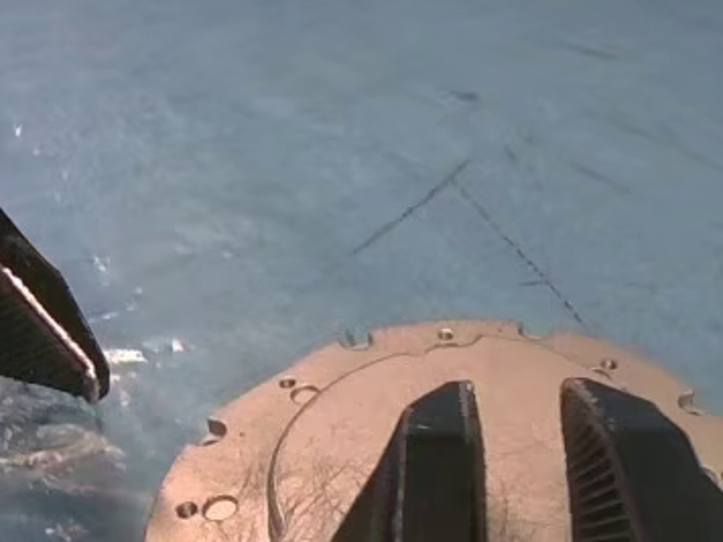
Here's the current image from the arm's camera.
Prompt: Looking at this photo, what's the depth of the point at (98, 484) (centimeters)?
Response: About 18.3 cm

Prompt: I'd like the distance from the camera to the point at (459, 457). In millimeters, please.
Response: About 77 mm

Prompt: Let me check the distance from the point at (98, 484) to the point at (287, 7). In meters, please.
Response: About 0.277 m

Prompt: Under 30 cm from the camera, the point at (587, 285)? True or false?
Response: True

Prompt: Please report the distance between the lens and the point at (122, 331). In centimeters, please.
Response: About 22.1 cm

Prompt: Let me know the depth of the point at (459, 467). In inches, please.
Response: About 3.0 in

